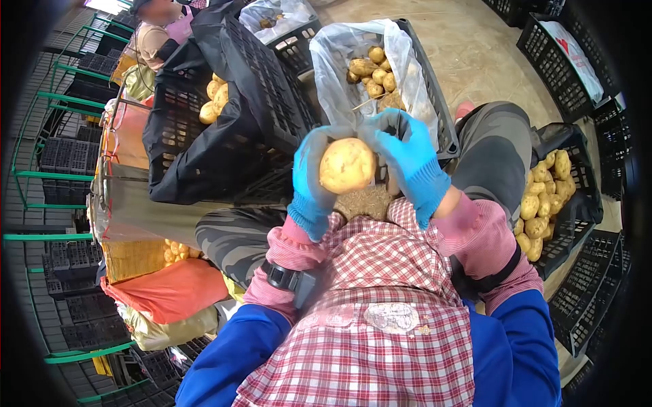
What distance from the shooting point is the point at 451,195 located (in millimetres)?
227

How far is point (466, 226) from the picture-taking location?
0.211 m

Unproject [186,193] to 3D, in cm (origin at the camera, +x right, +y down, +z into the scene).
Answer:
(-30.4, -1.6, 40.7)

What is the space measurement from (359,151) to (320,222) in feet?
0.444

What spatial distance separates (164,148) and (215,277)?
2.305ft

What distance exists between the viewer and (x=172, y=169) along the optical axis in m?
0.332

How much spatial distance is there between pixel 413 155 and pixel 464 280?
0.726 ft

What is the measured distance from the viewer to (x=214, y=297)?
893mm

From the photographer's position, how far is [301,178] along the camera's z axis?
28.2cm

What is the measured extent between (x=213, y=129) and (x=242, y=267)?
1.000ft

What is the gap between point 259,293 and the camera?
31.4 centimetres

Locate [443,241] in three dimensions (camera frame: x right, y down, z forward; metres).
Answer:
(0.176, 0.060, 0.255)

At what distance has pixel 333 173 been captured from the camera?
0.811 feet

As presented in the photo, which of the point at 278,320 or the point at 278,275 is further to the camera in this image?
the point at 278,275

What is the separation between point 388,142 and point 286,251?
0.215m

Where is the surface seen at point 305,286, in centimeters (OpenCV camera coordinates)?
(-2.2, 13.3, 30.3)

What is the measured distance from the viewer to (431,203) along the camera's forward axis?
222mm

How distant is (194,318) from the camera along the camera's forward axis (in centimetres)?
80.9

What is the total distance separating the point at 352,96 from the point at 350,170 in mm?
683
